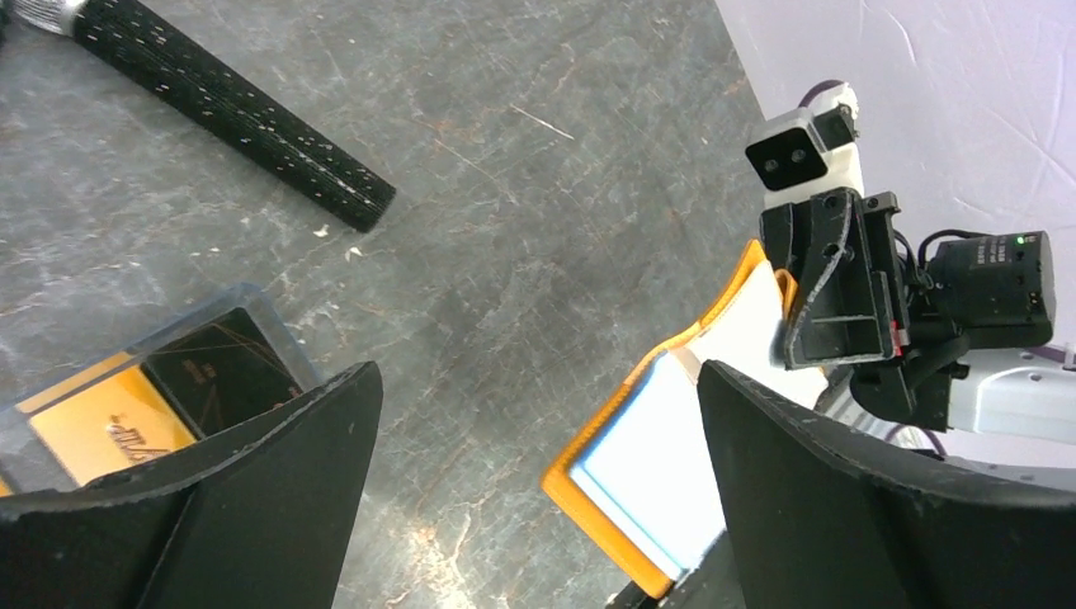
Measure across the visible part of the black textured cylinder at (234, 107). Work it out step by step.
True size ≈ 3.8 cm
Endpoints: (216, 135), (251, 83)
Apparent size = sqrt((251 - 216)^2 + (135 - 83)^2) = 63 px
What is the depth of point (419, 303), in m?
0.401
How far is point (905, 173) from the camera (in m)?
0.658
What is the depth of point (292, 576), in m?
0.097
